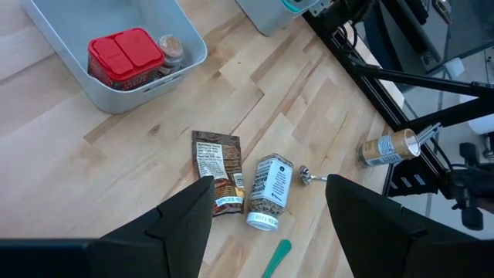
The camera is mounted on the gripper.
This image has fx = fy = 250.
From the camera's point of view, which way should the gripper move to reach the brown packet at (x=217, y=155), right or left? Left.
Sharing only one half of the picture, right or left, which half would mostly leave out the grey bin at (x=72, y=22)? Right.
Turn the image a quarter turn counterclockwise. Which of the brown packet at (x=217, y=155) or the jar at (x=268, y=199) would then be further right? The jar.
